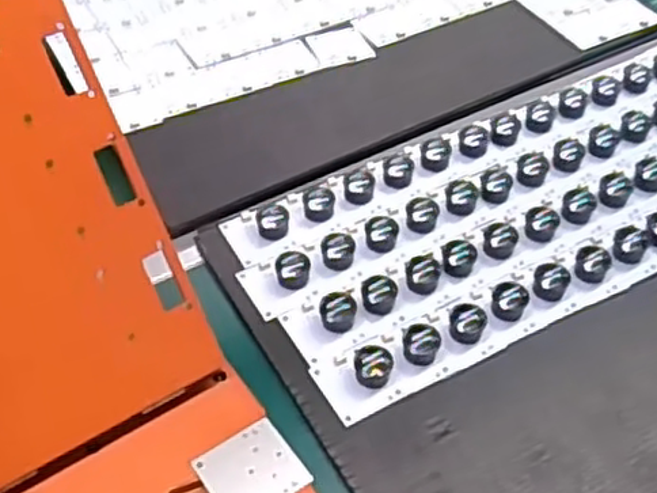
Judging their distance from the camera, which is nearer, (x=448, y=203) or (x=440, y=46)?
(x=448, y=203)

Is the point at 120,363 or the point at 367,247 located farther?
the point at 367,247

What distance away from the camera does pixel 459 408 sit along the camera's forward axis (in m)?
0.49

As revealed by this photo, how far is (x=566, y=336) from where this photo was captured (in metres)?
0.53

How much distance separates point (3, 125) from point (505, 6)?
489mm

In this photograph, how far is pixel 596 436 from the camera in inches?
19.02

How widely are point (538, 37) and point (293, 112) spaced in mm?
219

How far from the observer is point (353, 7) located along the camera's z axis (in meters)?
0.74

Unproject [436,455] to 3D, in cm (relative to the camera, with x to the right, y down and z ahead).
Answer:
(6.0, 11.7, 47.4)

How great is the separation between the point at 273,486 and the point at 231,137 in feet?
0.99

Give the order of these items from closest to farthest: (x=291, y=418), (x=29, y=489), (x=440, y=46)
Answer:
(x=29, y=489), (x=291, y=418), (x=440, y=46)

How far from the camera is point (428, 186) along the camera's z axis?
613mm

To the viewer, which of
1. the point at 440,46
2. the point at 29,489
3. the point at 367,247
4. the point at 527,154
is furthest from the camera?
the point at 440,46

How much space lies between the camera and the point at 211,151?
637 mm

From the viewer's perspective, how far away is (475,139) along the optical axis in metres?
0.63

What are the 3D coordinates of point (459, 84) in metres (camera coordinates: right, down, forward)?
(0.101, -0.125, 0.667)

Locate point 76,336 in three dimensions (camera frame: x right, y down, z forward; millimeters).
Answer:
(-128, 45, 426)

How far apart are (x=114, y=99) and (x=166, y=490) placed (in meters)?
0.34

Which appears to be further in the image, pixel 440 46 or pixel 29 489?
pixel 440 46

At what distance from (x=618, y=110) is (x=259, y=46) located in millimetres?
290

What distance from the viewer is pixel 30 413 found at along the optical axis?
16.32 inches

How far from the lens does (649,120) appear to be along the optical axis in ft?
2.13

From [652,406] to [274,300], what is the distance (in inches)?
9.18
